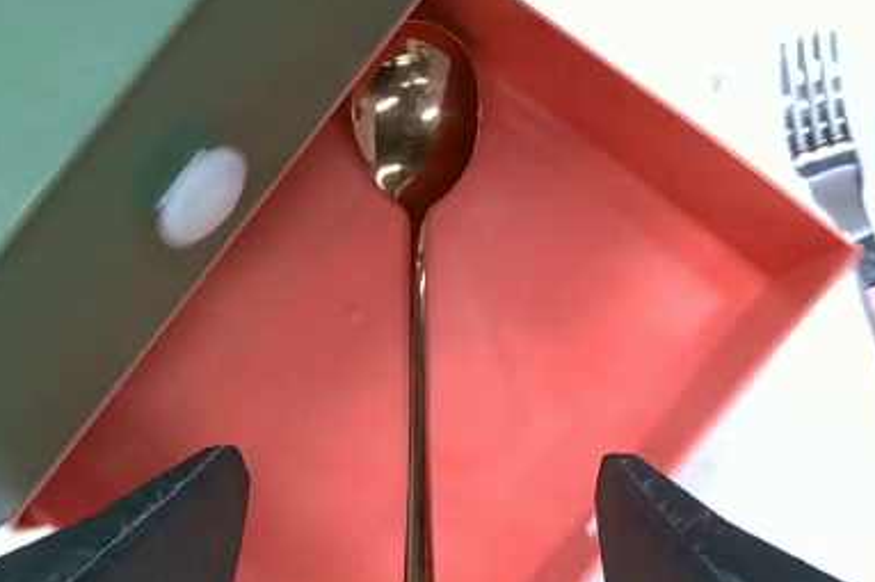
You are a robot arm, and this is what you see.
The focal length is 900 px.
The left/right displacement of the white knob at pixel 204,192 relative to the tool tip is 4.2 centimeters left.
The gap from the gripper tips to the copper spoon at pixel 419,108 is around 14.7 centimeters.
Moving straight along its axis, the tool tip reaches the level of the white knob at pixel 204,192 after 5.3 centimeters.
